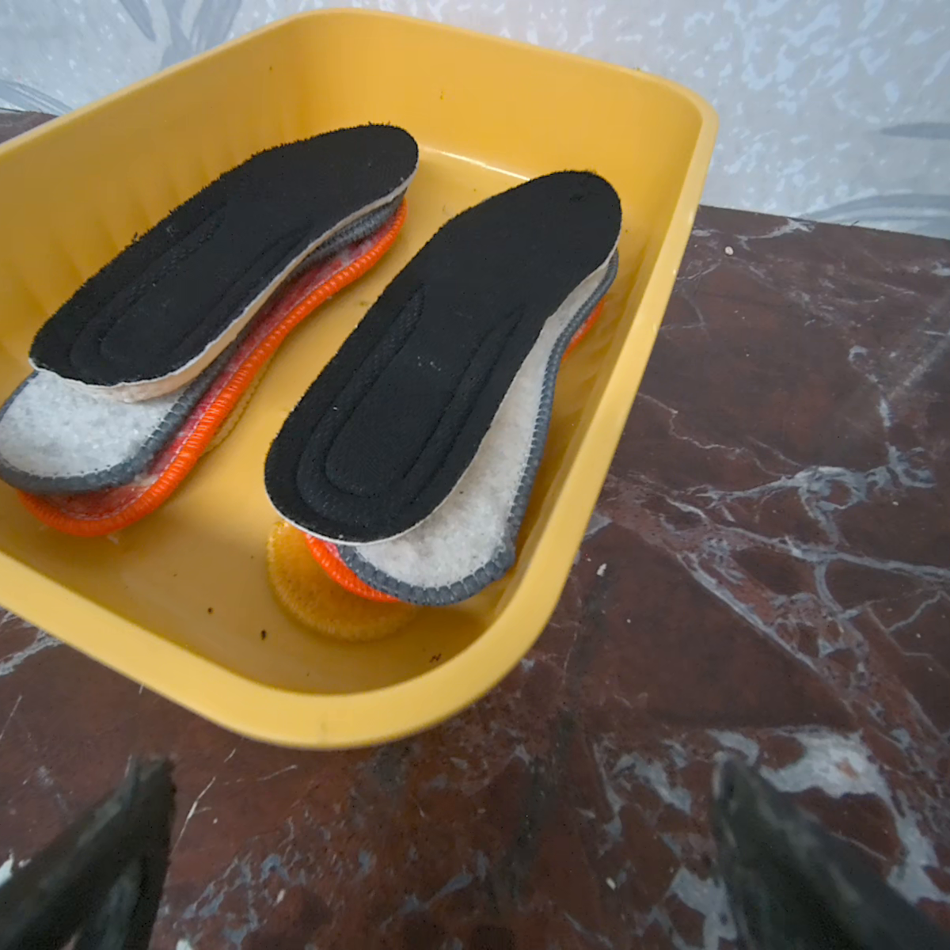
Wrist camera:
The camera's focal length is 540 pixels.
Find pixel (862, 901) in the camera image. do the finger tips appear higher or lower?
Higher
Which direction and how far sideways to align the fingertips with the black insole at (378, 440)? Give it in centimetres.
2.1 centimetres to the left
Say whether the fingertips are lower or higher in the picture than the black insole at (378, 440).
Lower
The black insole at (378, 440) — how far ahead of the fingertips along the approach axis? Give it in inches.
About 4.0 inches
